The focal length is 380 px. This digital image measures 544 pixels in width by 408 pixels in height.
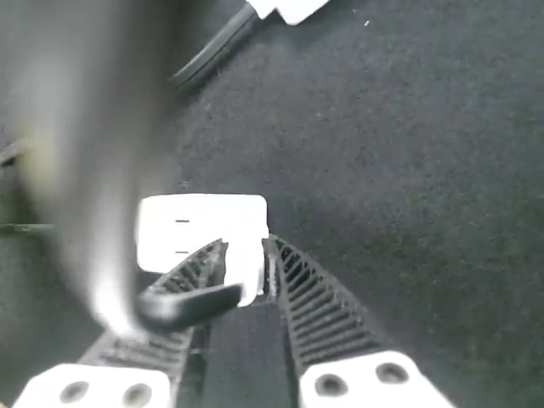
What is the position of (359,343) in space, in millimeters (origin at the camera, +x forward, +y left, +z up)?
(85, -20, -32)

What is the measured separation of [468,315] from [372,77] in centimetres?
10.1

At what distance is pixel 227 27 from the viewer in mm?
155

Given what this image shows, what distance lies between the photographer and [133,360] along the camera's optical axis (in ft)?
0.260

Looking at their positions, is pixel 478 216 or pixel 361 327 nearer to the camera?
pixel 361 327

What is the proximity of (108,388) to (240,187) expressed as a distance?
0.319 ft

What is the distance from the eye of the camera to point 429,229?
152 mm

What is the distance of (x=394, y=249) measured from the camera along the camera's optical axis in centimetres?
15.4

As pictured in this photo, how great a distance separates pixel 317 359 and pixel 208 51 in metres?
0.124

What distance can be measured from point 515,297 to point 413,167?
6.5cm

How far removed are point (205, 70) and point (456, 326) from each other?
0.471ft

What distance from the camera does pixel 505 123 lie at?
14.7 centimetres

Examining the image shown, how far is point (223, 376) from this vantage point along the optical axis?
16.4 centimetres

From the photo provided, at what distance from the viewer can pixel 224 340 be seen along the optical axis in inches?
6.43

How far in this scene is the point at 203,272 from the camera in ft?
0.356

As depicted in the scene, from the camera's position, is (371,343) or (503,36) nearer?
(371,343)

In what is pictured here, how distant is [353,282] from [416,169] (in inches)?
2.03

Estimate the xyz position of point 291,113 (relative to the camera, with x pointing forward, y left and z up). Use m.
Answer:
(0.155, -0.010, 0.034)

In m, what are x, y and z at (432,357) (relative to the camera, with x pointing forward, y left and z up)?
(0.155, -0.066, -0.064)

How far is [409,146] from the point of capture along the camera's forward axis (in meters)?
0.151

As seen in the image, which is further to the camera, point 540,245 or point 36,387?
point 540,245
